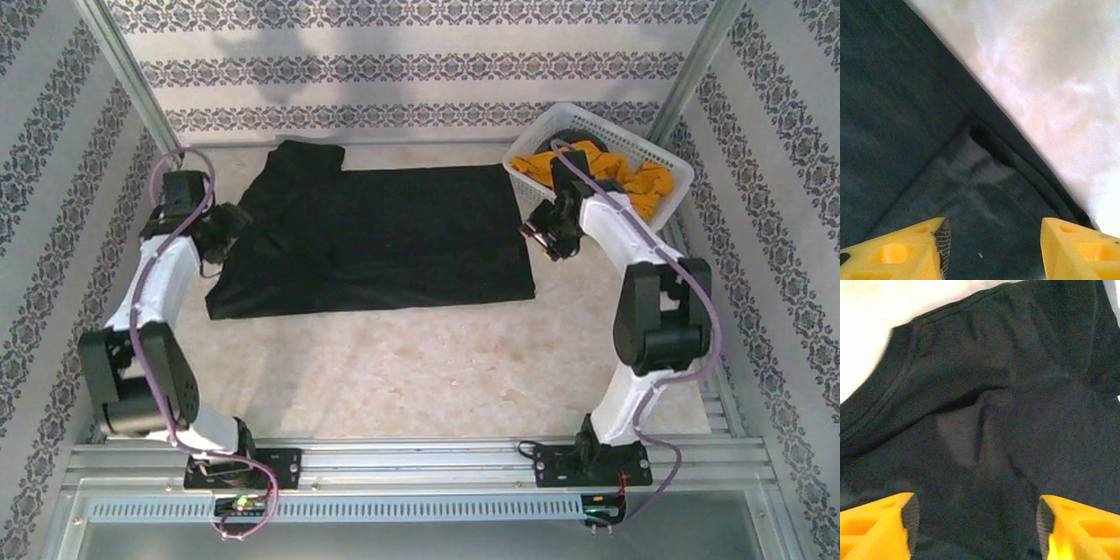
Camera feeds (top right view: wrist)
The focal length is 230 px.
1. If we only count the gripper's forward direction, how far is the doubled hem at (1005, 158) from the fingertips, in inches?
3.3 inches
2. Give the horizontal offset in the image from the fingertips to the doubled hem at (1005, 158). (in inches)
right by 0.3 inches
